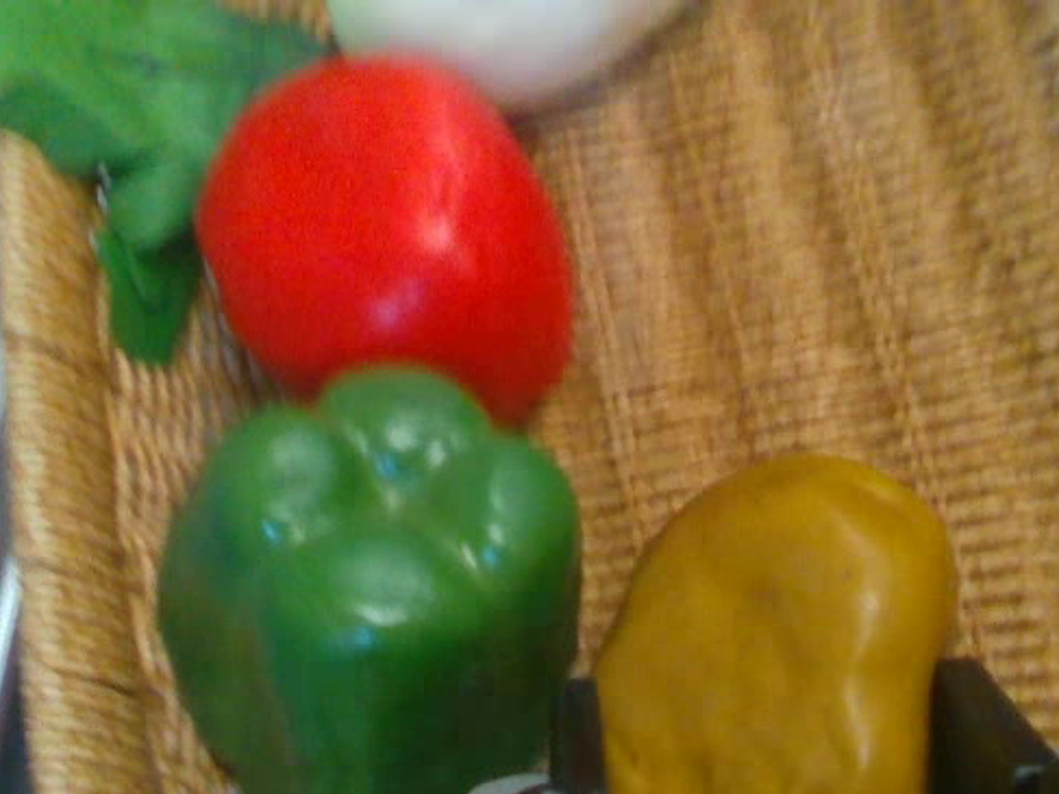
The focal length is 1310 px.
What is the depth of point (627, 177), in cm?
30.0
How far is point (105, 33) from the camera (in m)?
0.282
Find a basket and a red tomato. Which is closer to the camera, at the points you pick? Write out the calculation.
Basket: pixel (877, 283), depth ~ 27.7 cm
Red tomato: pixel (388, 229), depth ~ 24.4 cm
Compare the depths: 24.4 < 27.7
Closer to the camera: red tomato
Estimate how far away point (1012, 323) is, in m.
0.267
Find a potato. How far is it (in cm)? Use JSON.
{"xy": [779, 675], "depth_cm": 17.4}
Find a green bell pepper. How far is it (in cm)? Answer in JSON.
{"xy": [377, 631], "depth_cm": 19.9}
